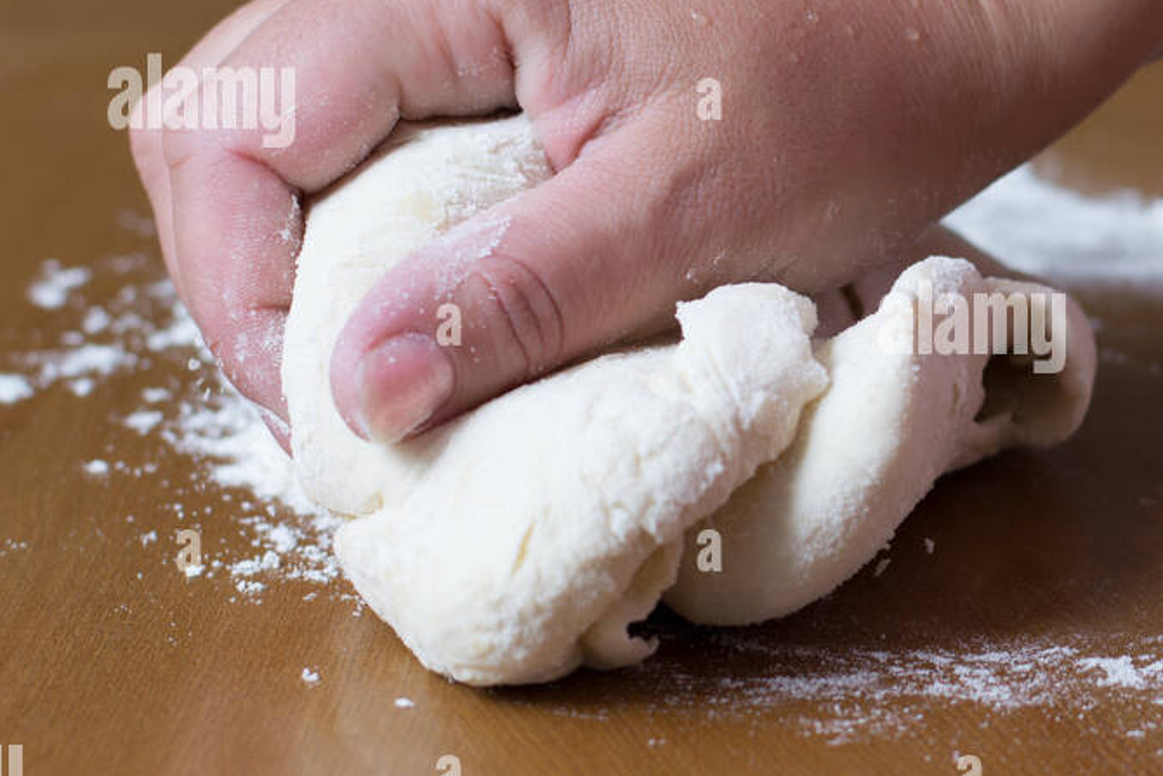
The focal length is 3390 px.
Query: How far away from the viewer does the dough at x=648, y=434 sit?
Result: 63.0 cm
